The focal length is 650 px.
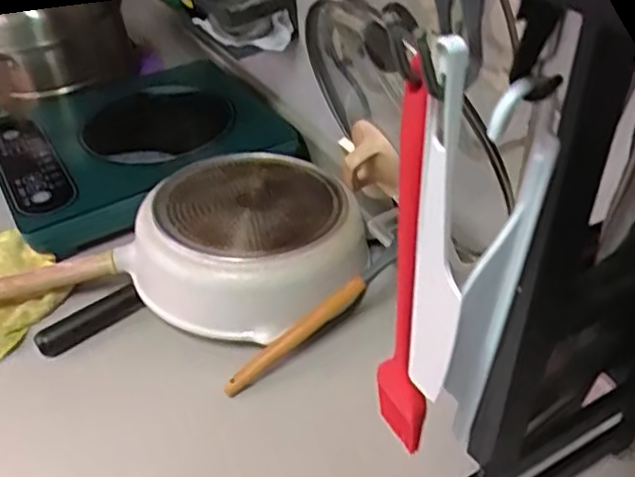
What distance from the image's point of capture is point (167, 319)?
72.4 centimetres

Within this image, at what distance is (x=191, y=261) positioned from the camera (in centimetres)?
68.7

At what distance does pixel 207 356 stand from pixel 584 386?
1.232 ft

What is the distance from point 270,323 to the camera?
0.70 m

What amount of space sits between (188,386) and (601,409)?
0.41 meters

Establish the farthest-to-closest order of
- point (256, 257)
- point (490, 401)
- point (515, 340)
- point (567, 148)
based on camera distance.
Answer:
1. point (256, 257)
2. point (490, 401)
3. point (515, 340)
4. point (567, 148)

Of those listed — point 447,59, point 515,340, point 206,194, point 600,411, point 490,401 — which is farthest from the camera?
point 206,194

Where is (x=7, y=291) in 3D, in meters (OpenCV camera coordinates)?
(-0.363, 0.062, 0.762)

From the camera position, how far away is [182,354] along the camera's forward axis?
706 millimetres

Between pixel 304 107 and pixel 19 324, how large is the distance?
0.57 metres

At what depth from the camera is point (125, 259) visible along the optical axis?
77.9cm

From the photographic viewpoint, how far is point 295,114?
1.12 m

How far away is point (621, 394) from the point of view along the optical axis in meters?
0.52

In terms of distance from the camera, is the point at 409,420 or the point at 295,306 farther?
the point at 295,306

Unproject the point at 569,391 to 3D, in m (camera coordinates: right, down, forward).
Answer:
(0.213, 0.130, 0.549)

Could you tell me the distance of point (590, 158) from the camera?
303mm

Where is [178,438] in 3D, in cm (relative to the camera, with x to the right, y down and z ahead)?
(-14.7, 21.2, 68.7)

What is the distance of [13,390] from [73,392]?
0.06 meters

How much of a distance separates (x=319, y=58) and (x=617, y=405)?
17.41 inches

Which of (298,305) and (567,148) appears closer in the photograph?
(567,148)

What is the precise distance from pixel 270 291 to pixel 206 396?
12.7 centimetres

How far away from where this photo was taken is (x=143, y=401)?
0.70 meters

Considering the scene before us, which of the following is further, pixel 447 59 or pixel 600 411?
pixel 600 411
